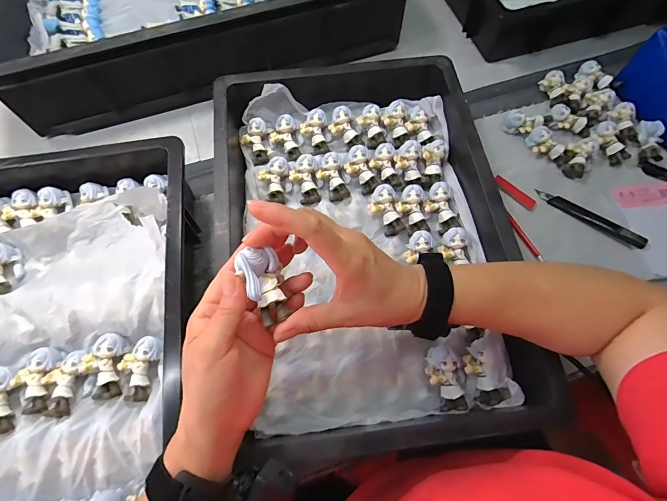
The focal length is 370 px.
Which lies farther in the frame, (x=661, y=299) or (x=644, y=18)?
(x=644, y=18)

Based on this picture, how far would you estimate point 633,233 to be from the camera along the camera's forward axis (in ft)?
1.416

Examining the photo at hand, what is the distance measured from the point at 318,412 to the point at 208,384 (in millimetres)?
164

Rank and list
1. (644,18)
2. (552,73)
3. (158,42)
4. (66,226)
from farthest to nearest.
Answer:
(644,18)
(552,73)
(158,42)
(66,226)

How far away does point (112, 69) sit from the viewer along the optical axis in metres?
0.484

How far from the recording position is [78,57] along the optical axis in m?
0.444

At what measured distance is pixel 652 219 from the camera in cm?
42.8

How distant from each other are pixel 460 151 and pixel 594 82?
0.865 feet

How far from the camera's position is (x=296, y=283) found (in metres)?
0.288

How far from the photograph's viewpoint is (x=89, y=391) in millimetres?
366

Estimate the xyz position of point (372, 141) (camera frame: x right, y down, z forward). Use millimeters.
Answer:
(53, -150, 501)

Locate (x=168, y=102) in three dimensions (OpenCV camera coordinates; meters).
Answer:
(-0.246, -0.220, 0.544)

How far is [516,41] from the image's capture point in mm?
558

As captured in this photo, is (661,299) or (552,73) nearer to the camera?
(661,299)

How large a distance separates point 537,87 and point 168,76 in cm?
54.1

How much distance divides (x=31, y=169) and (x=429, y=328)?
0.500 metres

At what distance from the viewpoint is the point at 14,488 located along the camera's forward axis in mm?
338

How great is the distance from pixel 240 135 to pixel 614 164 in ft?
1.637

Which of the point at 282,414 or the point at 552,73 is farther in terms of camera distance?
the point at 552,73

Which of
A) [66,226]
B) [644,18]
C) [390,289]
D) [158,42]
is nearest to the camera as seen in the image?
[390,289]

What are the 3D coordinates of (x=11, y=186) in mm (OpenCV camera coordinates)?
(-388, -77, 440)

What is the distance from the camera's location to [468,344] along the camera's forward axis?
397 mm

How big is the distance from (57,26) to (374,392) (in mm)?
738
